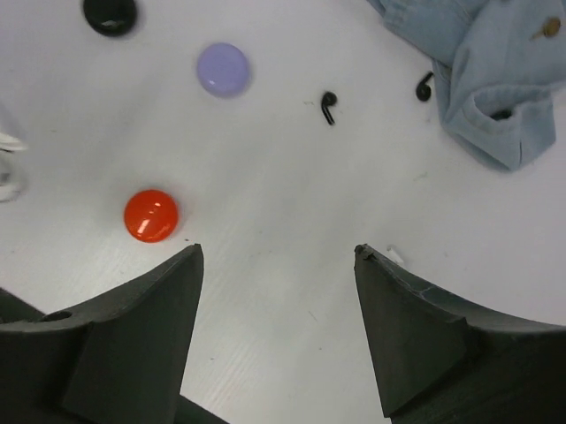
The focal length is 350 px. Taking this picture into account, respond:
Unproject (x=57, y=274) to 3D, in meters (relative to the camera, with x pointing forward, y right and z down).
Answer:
(0.320, -0.210, 0.057)

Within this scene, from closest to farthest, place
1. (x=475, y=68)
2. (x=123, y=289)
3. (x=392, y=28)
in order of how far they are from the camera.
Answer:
(x=123, y=289), (x=475, y=68), (x=392, y=28)

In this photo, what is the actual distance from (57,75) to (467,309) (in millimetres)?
385

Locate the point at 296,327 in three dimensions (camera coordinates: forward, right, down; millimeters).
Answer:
(337, 13, 112)

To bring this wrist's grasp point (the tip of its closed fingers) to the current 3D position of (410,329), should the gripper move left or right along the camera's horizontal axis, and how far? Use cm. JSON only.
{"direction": "right", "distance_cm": 3.4}

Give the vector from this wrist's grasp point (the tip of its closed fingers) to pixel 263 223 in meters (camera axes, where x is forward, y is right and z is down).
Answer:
(0.187, -0.017, -0.007)

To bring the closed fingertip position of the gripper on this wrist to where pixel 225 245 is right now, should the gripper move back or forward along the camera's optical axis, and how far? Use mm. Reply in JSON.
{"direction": "forward", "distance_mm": 184}

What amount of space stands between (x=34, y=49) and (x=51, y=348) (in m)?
0.380

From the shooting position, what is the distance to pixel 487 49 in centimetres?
30.6

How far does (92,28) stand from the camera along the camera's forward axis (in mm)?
316

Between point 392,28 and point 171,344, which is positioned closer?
point 171,344

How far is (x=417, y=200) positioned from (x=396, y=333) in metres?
0.279

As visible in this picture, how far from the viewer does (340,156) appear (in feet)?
1.130

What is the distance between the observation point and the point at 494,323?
6.6 centimetres

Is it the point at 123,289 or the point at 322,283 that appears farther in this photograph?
the point at 322,283

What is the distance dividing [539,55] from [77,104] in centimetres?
44.5

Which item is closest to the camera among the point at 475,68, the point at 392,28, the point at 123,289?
the point at 123,289

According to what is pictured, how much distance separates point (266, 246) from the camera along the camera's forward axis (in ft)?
1.103

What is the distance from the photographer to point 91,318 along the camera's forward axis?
7.2 cm

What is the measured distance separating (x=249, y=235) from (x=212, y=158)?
83 mm

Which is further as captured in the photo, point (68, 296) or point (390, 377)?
point (68, 296)

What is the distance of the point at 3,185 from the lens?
0.317 m

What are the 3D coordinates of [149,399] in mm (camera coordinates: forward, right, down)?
(88, -34, 48)

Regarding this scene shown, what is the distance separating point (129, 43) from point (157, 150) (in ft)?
0.352

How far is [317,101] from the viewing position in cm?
34.4

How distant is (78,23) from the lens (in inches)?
12.83

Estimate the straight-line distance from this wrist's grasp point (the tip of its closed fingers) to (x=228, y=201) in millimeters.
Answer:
193
